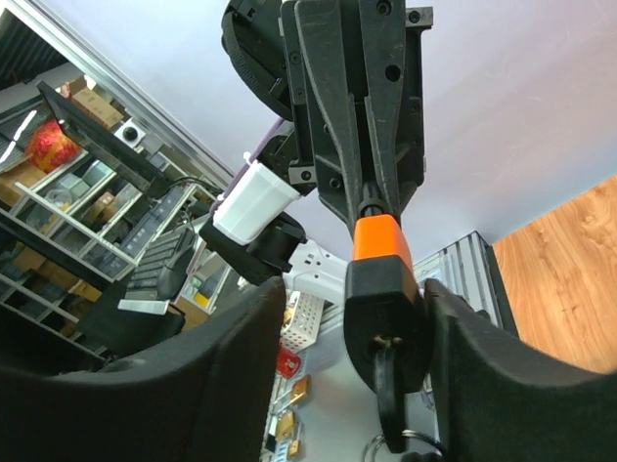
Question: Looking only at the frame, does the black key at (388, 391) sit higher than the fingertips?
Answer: no

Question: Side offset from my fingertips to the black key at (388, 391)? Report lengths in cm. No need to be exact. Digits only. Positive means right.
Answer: 1

